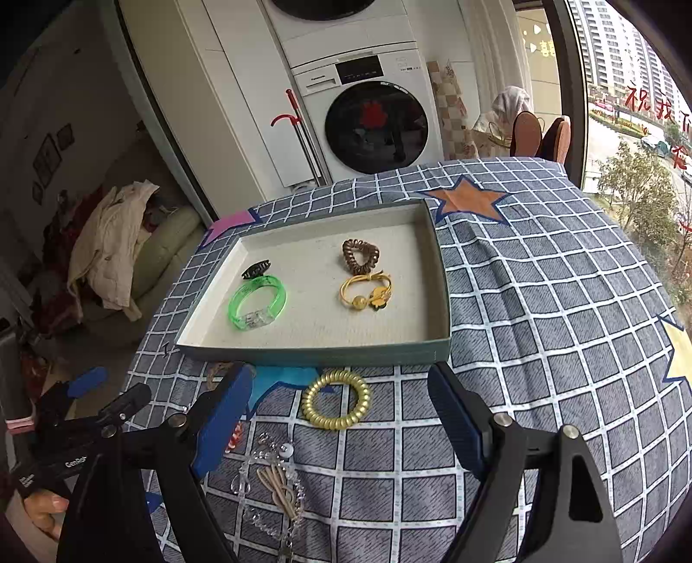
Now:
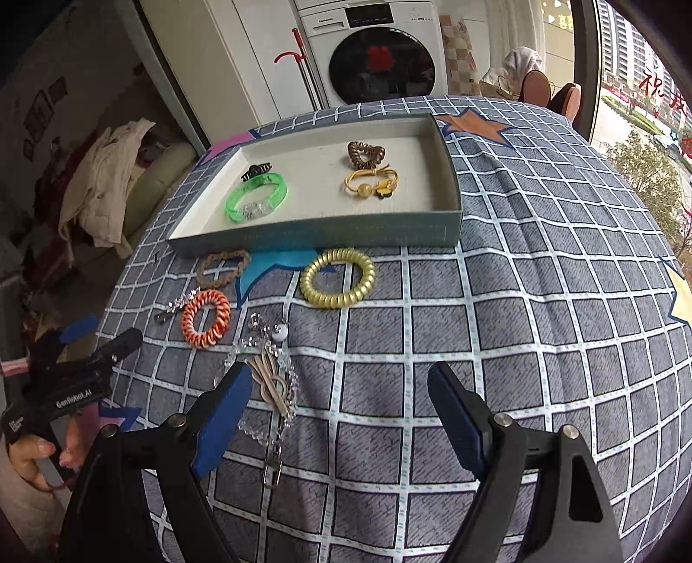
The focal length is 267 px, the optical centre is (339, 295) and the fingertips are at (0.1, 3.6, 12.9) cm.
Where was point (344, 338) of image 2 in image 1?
[343, 456]
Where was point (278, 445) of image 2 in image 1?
[289, 540]
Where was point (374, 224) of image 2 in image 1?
[369, 351]
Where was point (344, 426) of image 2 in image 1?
[342, 529]
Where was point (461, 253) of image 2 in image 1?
[451, 368]
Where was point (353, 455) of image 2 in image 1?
[350, 551]
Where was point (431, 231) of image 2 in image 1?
[422, 356]
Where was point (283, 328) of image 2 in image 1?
[289, 447]
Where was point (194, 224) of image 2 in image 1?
[200, 324]
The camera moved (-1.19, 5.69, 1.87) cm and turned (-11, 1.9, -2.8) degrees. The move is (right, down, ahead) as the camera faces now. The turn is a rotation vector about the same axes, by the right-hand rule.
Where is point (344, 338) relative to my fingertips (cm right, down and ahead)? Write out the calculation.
Match in image 1: (343, 456)
Lens distortion: too large to triangulate
Depth ≈ 17.3 cm
Right of the camera = (x - centre x) * depth / focal length = (344 - 339) * 17.3 / 267 = 0.3 cm
Down from the camera = (y - centre y) * depth / focal length = (338 - 295) * 17.3 / 267 = 2.8 cm
From the fingertips = (right, down, depth) - fingertips = (0.3, 2.8, 17.3) - (0.1, 3.6, 12.9) = (0.2, -0.8, 4.4) cm
Would the fingertips close on that exact spot? no
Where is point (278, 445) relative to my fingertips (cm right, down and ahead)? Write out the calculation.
Match in image 1: (289, 540)
Lens distortion: too large to triangulate
Depth ≈ 14.2 cm
Right of the camera ≈ -3.7 cm
Down from the camera ≈ 9.2 cm
From the fingertips = (right, down, depth) - fingertips = (-3.7, 9.2, 14.2) - (0.1, 3.6, 12.9) = (-3.8, 5.6, 1.3) cm
Would the fingertips close on that exact spot? no
